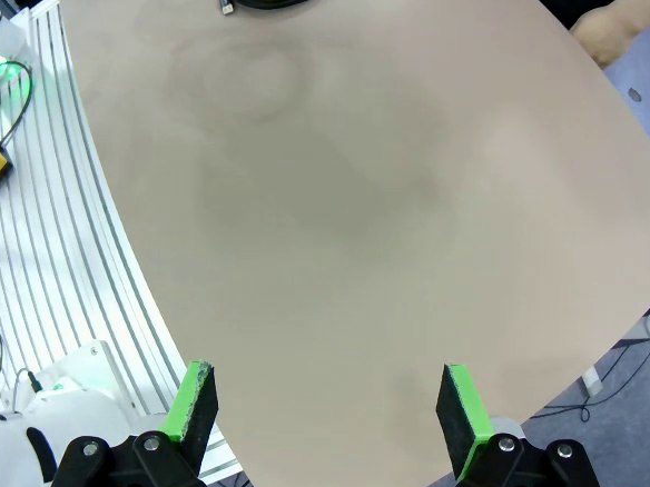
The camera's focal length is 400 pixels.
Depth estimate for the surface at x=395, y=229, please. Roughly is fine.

approximately 14 inches

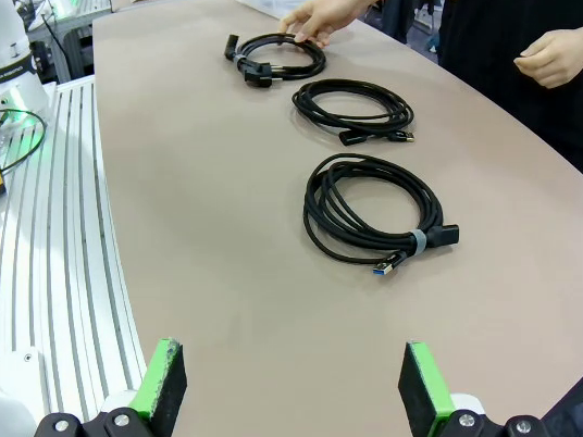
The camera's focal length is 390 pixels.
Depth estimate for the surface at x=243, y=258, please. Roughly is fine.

approximately 13 inches

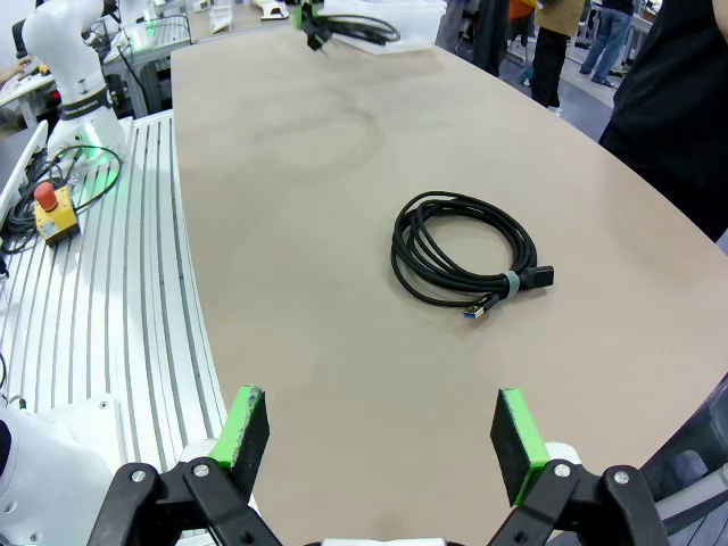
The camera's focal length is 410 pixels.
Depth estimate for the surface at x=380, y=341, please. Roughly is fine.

approximately 12 inches

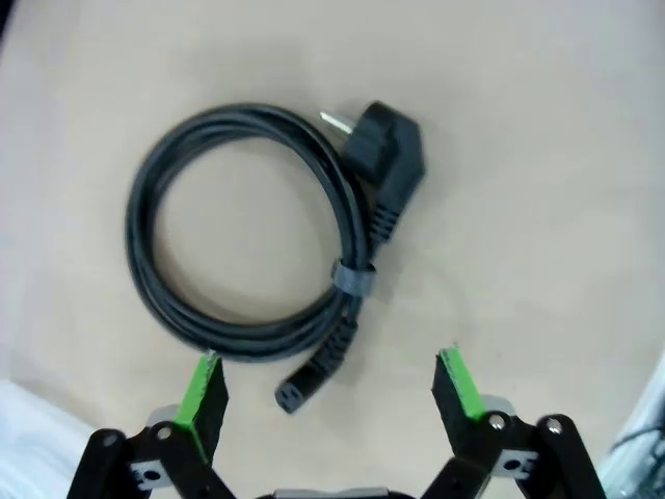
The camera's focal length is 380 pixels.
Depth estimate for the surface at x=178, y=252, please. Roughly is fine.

approximately 9 inches

